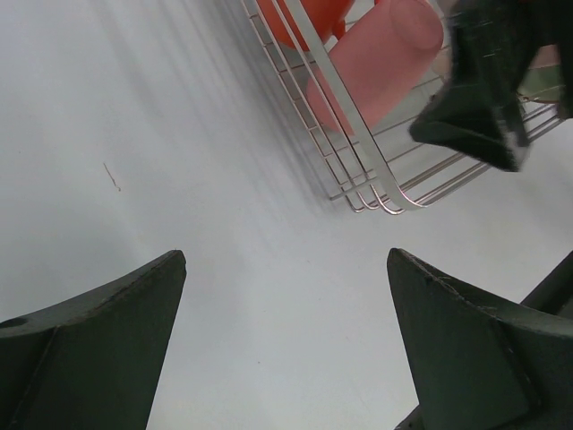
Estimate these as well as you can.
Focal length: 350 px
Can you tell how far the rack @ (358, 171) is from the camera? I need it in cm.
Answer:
Approx. 36.1 cm.
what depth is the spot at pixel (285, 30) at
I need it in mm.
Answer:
Approx. 312 mm.
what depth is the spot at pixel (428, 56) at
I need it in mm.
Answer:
Approx. 247 mm.
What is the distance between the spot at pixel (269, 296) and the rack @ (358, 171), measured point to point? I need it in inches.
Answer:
Approx. 6.2 in.
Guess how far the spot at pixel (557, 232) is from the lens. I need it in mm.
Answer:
Approx. 458 mm.
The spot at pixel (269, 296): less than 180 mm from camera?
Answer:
Nope.
